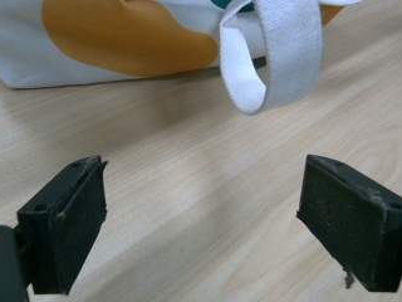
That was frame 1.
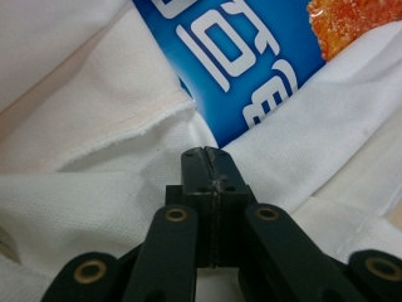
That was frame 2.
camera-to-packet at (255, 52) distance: 5.0 in
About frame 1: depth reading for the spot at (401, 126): 8.7 in
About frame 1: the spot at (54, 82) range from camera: 6.9 in
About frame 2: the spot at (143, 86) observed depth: 4.5 in
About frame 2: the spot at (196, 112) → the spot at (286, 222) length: 2.6 in
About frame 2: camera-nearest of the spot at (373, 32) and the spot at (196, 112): the spot at (196, 112)
